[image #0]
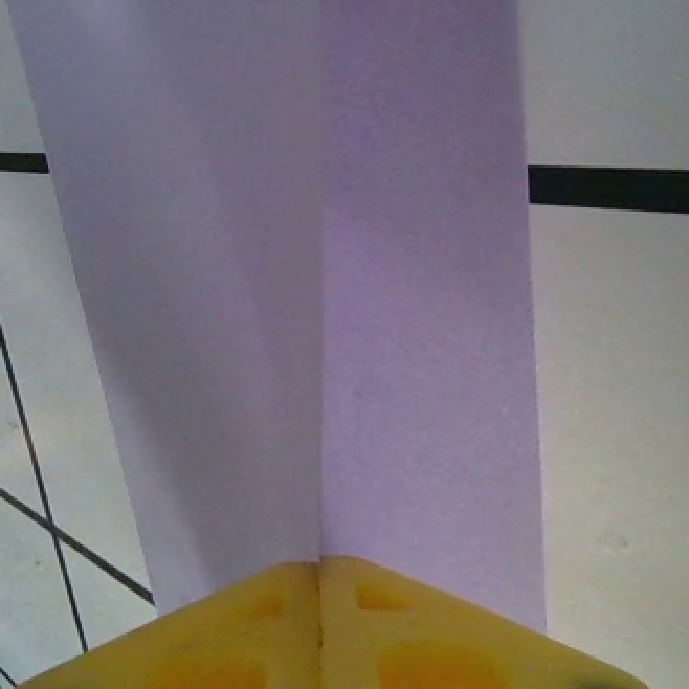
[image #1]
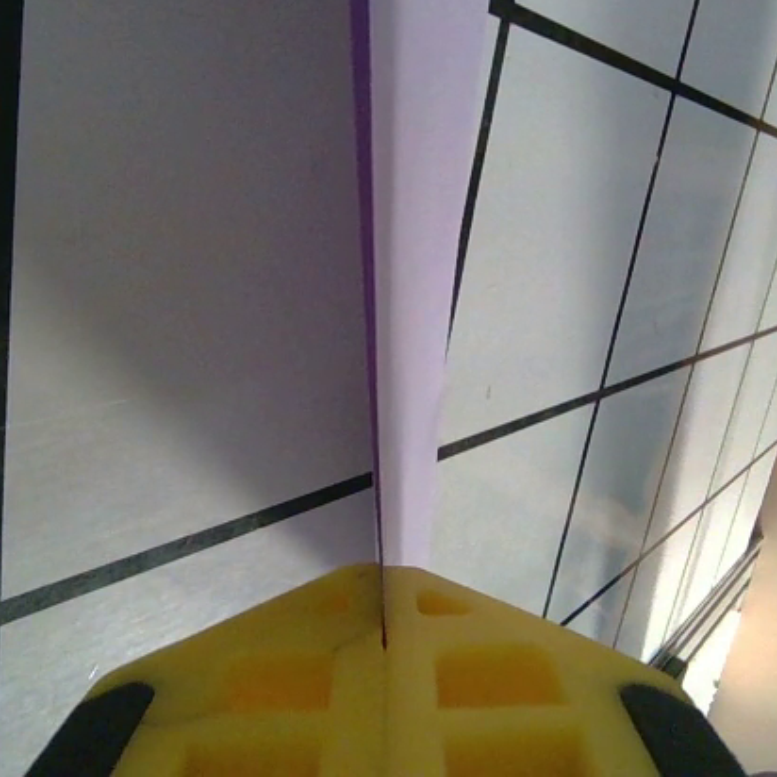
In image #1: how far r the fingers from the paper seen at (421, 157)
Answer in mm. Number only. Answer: 82
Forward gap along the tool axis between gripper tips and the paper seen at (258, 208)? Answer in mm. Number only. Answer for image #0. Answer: 37
